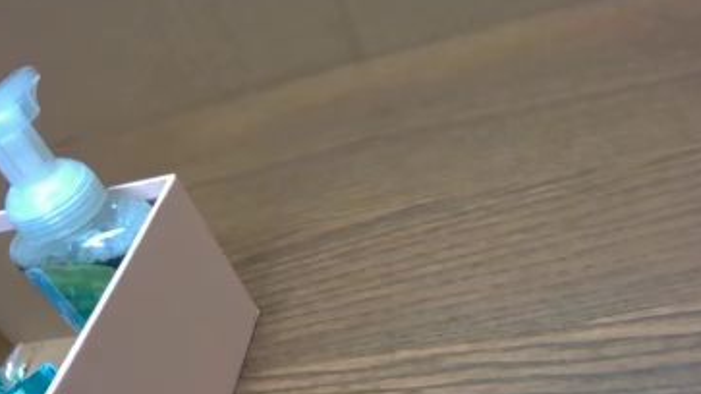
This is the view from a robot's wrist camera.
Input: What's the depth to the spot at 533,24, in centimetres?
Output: Roughly 56.2 centimetres from the viewpoint.
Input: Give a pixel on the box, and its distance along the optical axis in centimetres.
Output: 149,389, 26.4 centimetres
